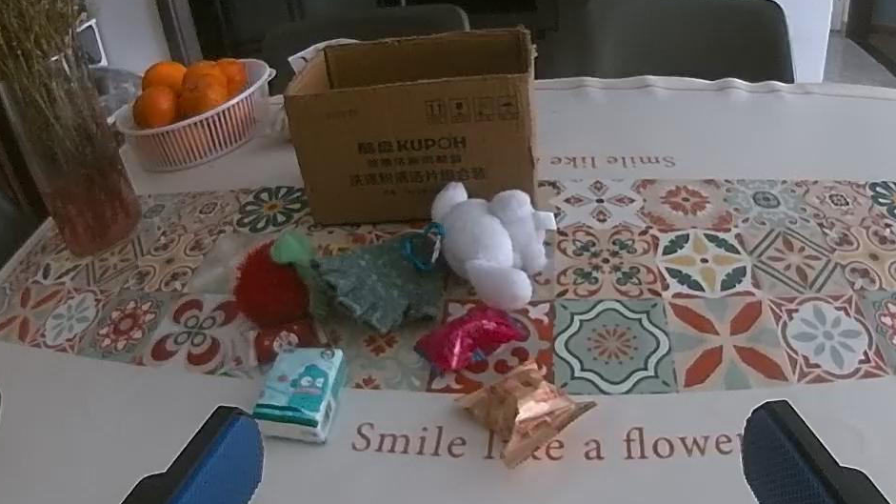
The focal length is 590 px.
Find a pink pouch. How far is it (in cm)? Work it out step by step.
Pixel: (468, 334)
Opposite edges: (425, 360), (510, 316)
Span in the image = √((510 - 425)² + (360 - 316)²) = 96 px
True span ≈ 7.3 cm
Distance from the camera = focal length · true span / span in the image = 590 · 7.3 / 96 = 44.9 cm
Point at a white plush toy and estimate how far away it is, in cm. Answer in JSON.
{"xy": [492, 239], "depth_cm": 47.8}
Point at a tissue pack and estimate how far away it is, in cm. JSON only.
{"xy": [301, 393], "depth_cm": 38.9}
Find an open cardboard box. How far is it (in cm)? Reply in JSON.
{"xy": [417, 126], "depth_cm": 52.5}
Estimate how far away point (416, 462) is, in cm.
37.3
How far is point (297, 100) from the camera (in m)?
0.510
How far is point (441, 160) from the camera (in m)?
0.547
